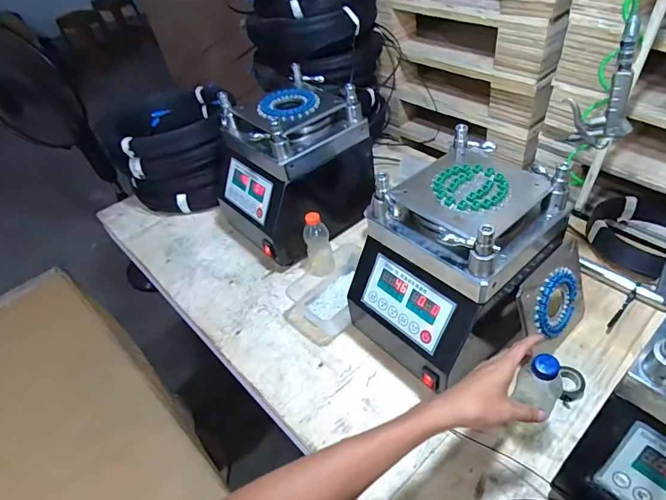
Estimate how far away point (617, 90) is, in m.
0.574
